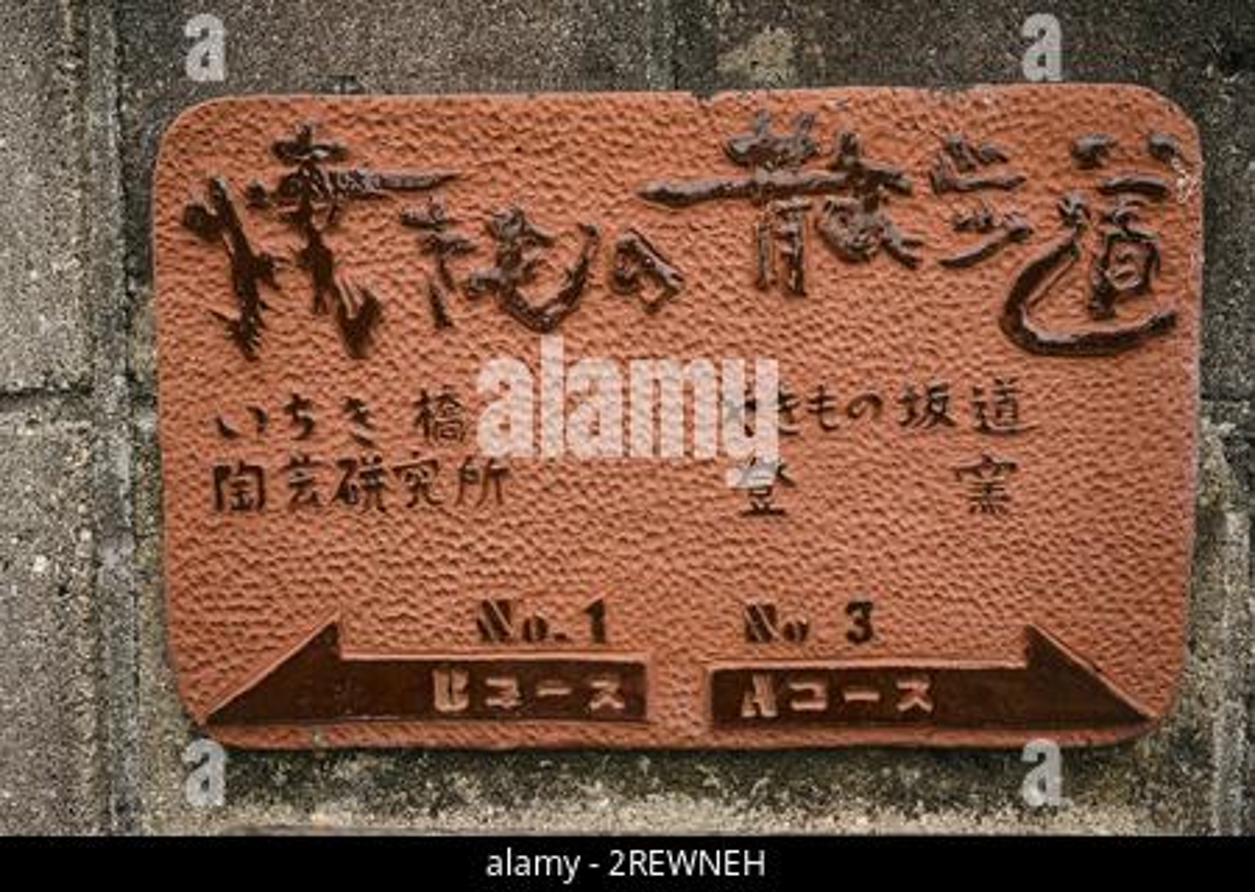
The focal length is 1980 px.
How long is the terracotta colored plaque near (706, 531) from one end to the other in centimeters? -> 41.5 centimetres
